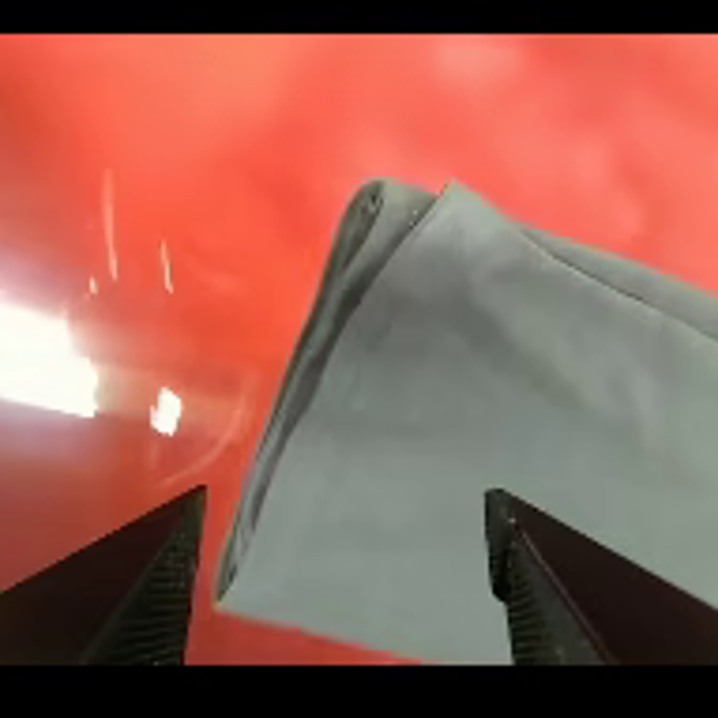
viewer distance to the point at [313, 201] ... 0.32 meters.
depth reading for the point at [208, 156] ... 0.31 meters.
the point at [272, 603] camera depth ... 0.35 meters.
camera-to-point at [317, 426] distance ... 0.34 meters.
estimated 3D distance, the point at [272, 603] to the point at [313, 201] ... 0.15 meters.
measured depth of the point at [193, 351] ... 0.32 meters.
